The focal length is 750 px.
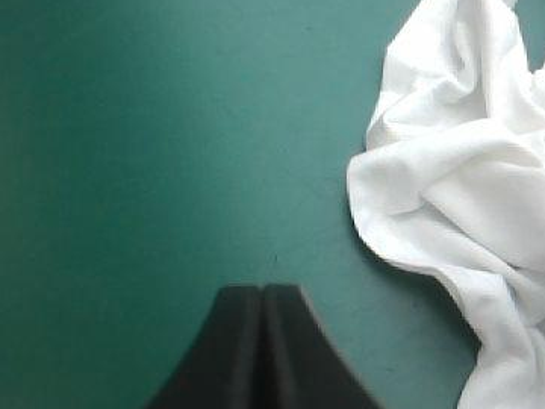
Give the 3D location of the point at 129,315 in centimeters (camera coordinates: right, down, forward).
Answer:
(-7.0, 5.4, 37.0)

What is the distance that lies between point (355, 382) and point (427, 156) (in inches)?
11.98

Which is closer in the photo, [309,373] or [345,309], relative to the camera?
[309,373]

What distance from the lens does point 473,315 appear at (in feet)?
1.174

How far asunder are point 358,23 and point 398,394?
7.85 inches

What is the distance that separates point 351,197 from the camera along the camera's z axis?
37.7cm

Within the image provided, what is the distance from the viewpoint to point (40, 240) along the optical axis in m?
0.384

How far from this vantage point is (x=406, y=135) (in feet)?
1.274

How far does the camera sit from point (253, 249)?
1.241 ft

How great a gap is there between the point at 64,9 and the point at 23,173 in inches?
4.06

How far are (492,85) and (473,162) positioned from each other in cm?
4.5

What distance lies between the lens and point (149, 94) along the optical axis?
0.409 metres

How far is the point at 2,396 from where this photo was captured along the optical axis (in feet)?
1.183

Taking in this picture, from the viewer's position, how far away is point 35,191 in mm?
393

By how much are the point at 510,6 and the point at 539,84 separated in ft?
0.162

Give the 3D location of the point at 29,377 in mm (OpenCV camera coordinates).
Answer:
(-115, 82, 363)

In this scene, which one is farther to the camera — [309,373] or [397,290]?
[397,290]

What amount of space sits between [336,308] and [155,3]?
203 mm

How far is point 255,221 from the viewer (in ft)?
1.256

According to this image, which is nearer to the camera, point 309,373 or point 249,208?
point 309,373

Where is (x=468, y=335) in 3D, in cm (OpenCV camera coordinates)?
(9.2, 6.1, 36.2)
